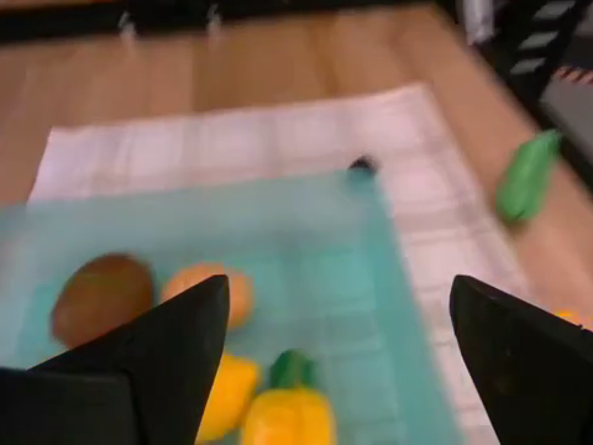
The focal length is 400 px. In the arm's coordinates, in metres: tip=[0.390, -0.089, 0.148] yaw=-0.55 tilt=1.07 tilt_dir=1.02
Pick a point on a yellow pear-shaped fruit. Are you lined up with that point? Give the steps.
Yellow pear-shaped fruit: pixel (237, 376)
Where the gripper would land, going straight down: (331, 417)
Gap right in the picture ≈ -0.048 m
Gap up in the picture ≈ 0.020 m
Picture right, in the arm's axes = (cos(yaw), sin(yaw)) = (cos(-0.55), sin(-0.55)) = (0.853, -0.523)
Picture up, in the arm's axes = (-sin(yaw), cos(yaw)) = (0.523, 0.853)
Move = gap right * picture right + gap up * picture up = -0.048 * (0.853, -0.523) + 0.020 * (0.523, 0.853) = (-0.030, 0.042) m
New position = tip + move = (0.390, -0.089) + (-0.030, 0.042) = (0.360, -0.047) m
Length of the move = sqrt((-0.030)^2 + 0.042^2) = 0.052 m
Lined up (within 0.02 m)? 0.052 >= 0.02, so no
